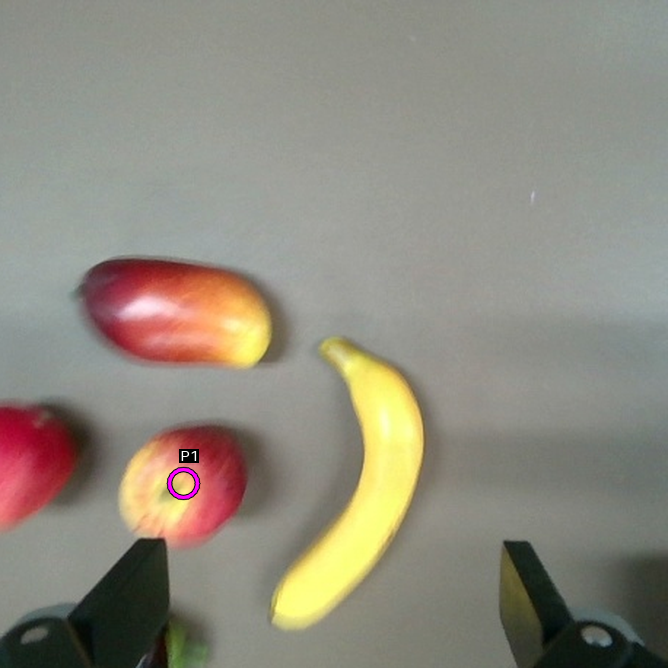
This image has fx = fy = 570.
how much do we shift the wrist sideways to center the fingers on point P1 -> Left 0.099 m
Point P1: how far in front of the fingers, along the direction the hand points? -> 0.163 m
